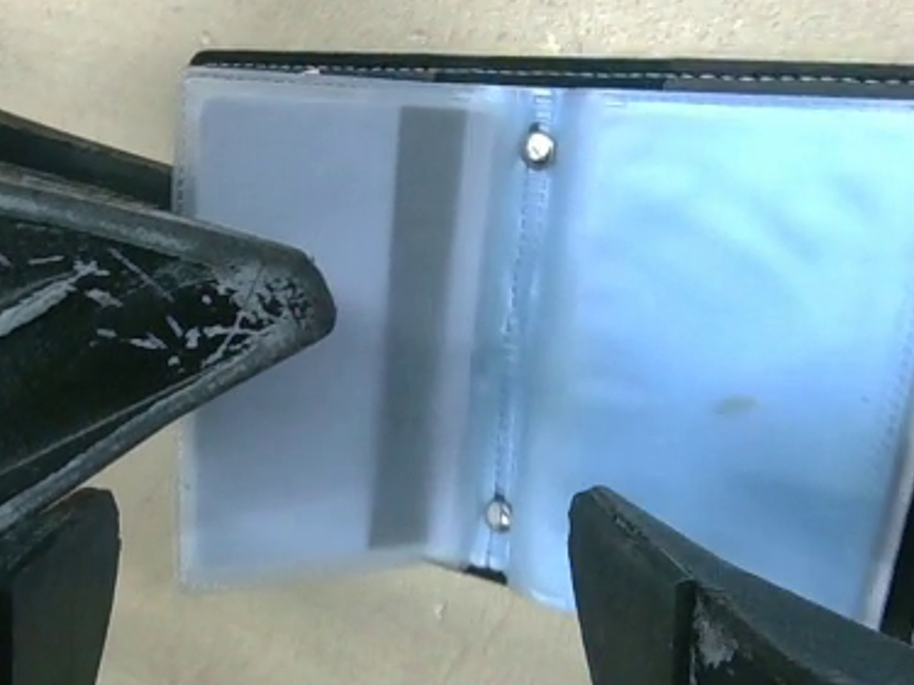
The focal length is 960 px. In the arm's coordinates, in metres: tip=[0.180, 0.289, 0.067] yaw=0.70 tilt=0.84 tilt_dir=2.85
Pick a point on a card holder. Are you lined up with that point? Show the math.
Card holder: pixel (683, 296)
Where the gripper would land, going straight down: (475, 441)
Error right in the image: about 0.039 m
Error up in the image: about 0.030 m
Image right, in the arm's axes = (cos(yaw), sin(yaw)) = (cos(0.70), sin(0.70)) = (0.765, 0.644)
Image up, in the arm's axes = (-sin(yaw), cos(yaw)) = (-0.644, 0.765)
Move = error right * image right + error up * image up = 0.039 * (0.765, 0.644) + 0.030 * (-0.644, 0.765) = (0.011, 0.048) m
New position = tip + move = (0.180, 0.289) + (0.011, 0.048) = (0.191, 0.337) m
Distance to move = sqrt(0.011^2 + 0.048^2) = 0.049 m
Lined up (within 0.02 m)? 0.049 >= 0.02, so no
